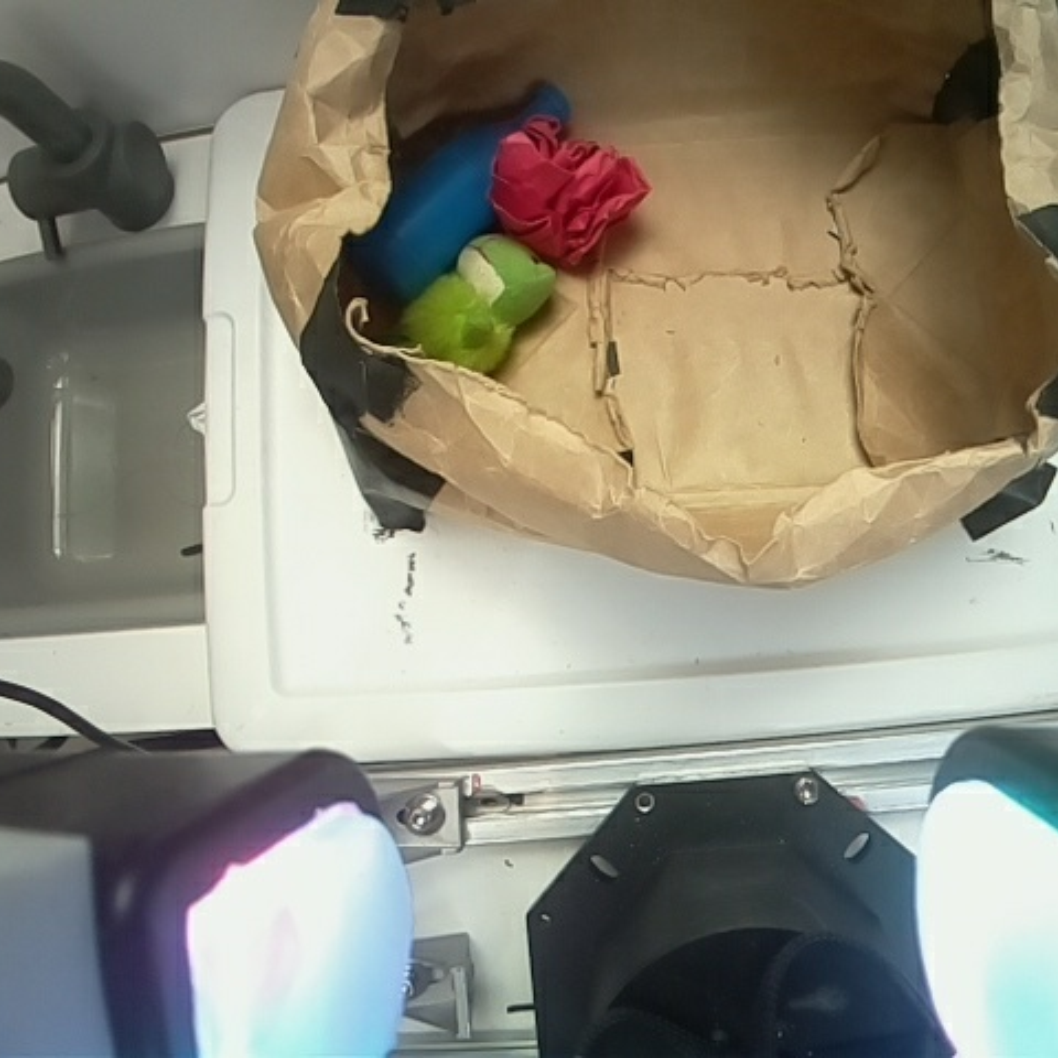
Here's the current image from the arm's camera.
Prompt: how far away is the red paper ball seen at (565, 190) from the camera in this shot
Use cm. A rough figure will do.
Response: ~26 centimetres

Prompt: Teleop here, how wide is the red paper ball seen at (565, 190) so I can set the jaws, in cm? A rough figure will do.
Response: ~5 centimetres

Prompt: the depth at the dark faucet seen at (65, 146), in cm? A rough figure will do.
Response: ~28 centimetres

